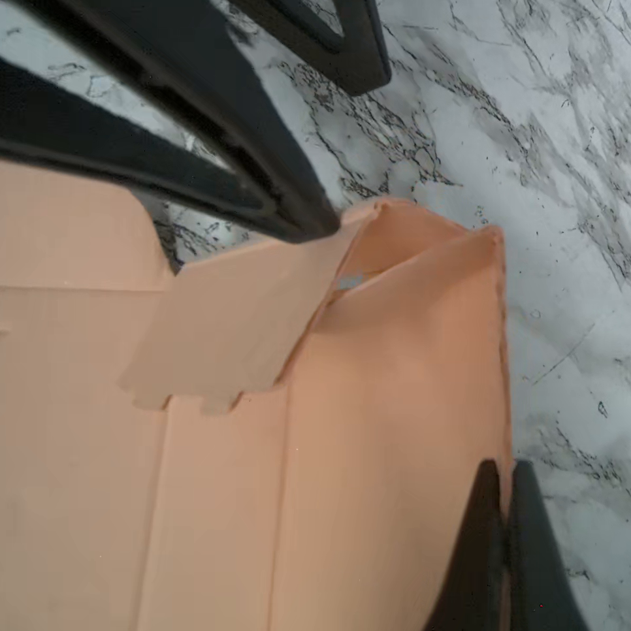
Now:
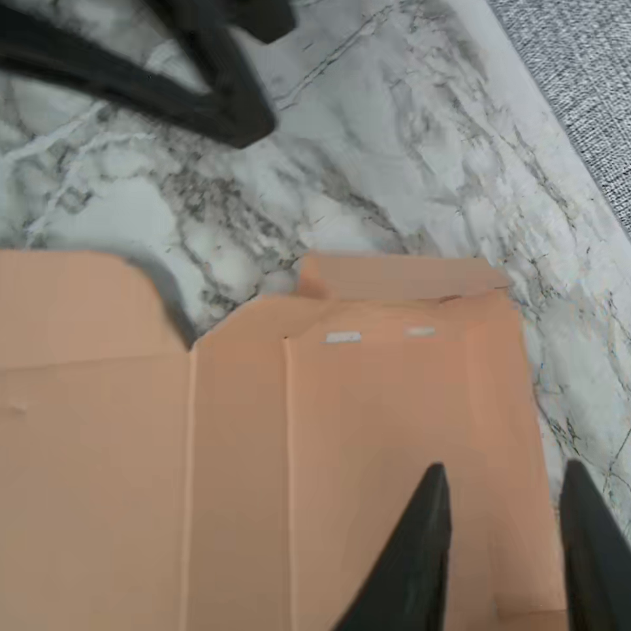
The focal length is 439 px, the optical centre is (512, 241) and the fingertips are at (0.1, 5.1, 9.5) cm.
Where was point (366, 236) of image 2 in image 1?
[480, 126]
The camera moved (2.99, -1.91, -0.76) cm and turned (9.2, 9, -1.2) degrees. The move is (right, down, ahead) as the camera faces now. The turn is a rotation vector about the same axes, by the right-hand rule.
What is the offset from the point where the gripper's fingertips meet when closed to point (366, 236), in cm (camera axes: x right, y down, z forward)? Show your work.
In image 1: (480, 126)
Lens distortion: small
With the camera's turn undone = (480, 126) rotated by (-9.2, -9, 1.2) degrees = (413, 196)
Parallax in x = 413 - 366 = 47 px
Pixels from centre = 413 - 512 = -99 px
Depth = (focal length * move right - pixels from centre * move ahead) / parallax = (439 * 2.99 - (-99) * (-0.76)) / 47 = (1312.61 - 75.24) / 47 = 1237.37 / 47 = 26.3 cm
Right of the camera = (x - centre x) * depth / focal length = (366 - 512) * 26.3 / 439 = -8.7 cm
Down from the camera = (y - centre y) * depth / focal length = (236 - 241) * 26.3 / 439 = -0.3 cm
From the fingertips = (right, down, depth) - fingertips = (-8.7, -0.3, 26.3) - (0.1, 5.1, 9.5) = (-8.8, -5.4, 16.8) cm
Would closing now pinch that exact spot? no
